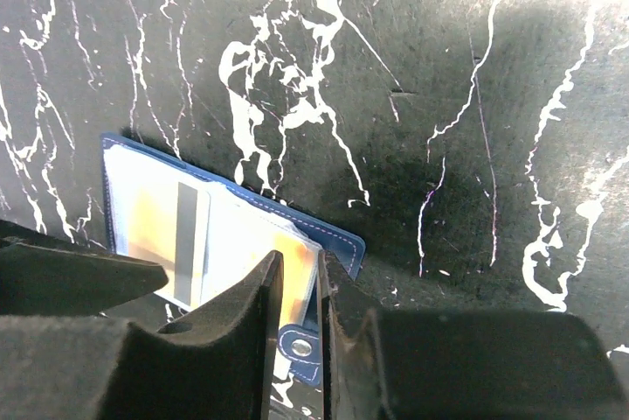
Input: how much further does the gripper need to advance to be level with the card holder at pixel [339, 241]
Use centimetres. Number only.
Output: 2.0
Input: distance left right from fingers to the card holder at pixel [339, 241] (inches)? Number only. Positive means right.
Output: 0.7
